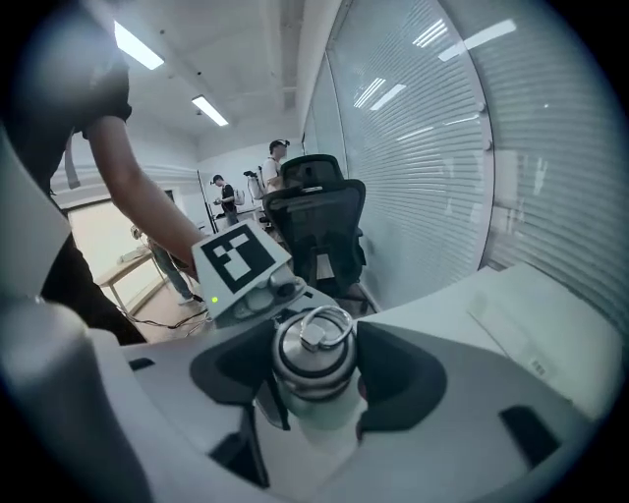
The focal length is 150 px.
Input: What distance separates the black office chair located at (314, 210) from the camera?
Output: Looks like 68.0 centimeters.
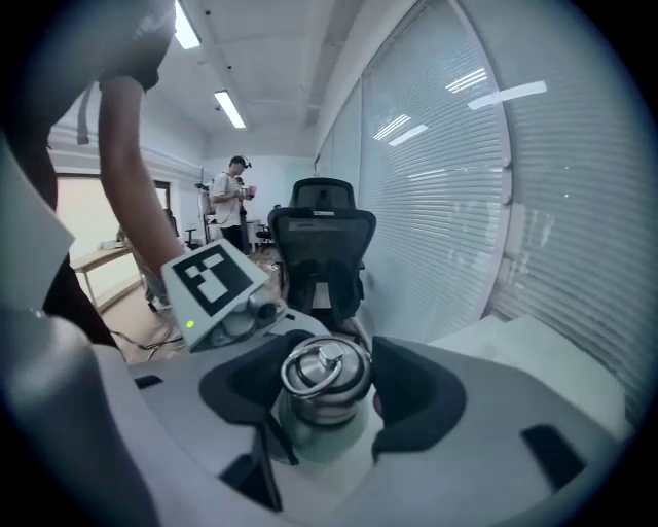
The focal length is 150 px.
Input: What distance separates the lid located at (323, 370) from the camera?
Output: Looks like 7.4 centimeters.
